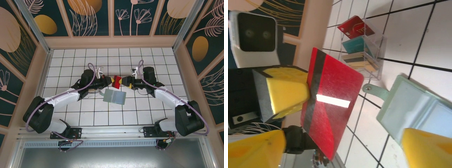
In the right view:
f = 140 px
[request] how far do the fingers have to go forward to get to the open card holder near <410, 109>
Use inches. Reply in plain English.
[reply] Projected onto the approach axis, the distance from the fingertips to the open card holder near <410, 109> comes to 4.7 in.
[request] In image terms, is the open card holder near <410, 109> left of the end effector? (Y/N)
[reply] N.
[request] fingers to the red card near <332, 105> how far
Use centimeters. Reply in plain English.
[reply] The separation between the fingertips and the red card near <332, 105> measures 2.5 cm.
